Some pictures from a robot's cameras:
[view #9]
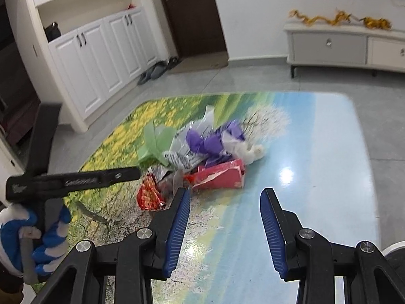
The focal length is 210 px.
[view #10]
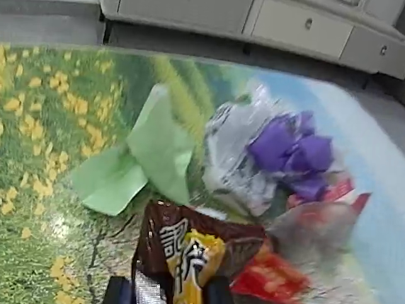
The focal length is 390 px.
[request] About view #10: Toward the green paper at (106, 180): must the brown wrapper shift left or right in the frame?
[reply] Left.
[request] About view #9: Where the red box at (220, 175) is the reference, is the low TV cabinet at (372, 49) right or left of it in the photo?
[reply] Right.
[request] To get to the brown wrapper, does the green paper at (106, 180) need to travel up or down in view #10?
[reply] Down.
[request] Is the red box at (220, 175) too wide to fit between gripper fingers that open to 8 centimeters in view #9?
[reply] No.
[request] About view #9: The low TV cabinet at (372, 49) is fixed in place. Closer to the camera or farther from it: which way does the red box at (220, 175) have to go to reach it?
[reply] Farther.
